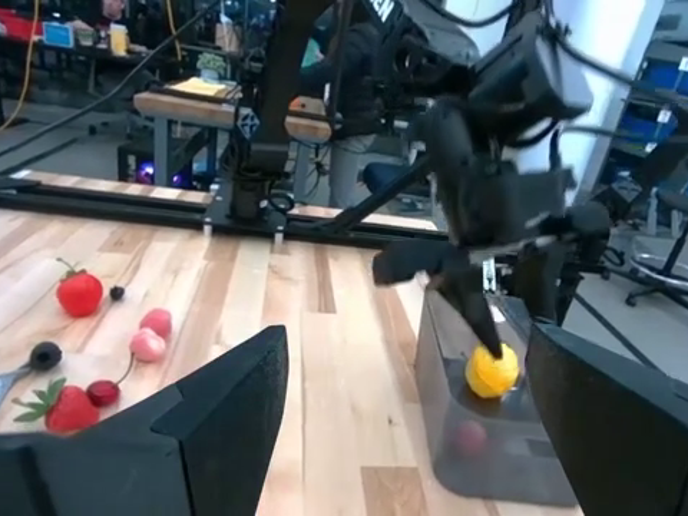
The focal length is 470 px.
If I want the fingers aimed exactly at the yellow lemon near (492, 374), how do I shift them without going forward?
1) right: 111 mm / down: 192 mm
2) right: 111 mm / up: 192 mm
3) left: 111 mm / down: 192 mm
4) left: 111 mm / up: 192 mm
1
Compute the distance along the gripper's forward axis from the finger tips to the yellow lemon near (492, 374).
1) 605 mm
2) 277 mm
3) 127 mm
2
